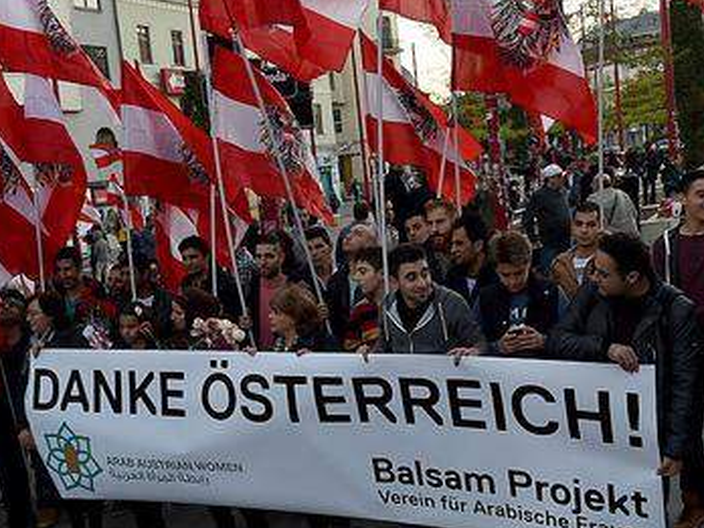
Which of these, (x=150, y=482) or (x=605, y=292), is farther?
(x=150, y=482)

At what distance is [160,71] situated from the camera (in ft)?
143

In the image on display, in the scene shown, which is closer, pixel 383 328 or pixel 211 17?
pixel 383 328

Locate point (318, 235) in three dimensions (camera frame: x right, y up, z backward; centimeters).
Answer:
(-29, 25, -836)

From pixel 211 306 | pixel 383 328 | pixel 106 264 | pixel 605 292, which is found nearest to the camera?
pixel 605 292

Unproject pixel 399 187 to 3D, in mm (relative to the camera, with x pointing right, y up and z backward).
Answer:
(733, 1181, -14606)

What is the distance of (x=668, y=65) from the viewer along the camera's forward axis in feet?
70.9

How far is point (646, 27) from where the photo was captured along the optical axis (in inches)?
2885

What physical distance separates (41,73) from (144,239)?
7.44m

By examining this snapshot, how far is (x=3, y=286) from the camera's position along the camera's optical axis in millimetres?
6573

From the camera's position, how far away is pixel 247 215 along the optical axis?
28.3 feet

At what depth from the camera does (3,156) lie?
7353 mm

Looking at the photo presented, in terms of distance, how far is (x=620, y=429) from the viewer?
422 cm

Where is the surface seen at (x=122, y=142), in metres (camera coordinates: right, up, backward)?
(-1.85, 0.98, -7.83)

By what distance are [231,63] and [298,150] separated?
2.80ft

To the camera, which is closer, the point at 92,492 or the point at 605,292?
the point at 605,292

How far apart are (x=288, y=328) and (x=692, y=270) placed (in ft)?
7.40

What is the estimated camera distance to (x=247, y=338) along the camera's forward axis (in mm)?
5949

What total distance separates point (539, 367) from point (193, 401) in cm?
208

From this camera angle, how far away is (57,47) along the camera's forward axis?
25.1 feet

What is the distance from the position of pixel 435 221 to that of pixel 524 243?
2272 mm

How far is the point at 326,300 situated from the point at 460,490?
2.56m

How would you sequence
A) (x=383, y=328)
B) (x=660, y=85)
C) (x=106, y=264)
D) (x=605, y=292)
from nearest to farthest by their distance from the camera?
(x=605, y=292)
(x=383, y=328)
(x=106, y=264)
(x=660, y=85)
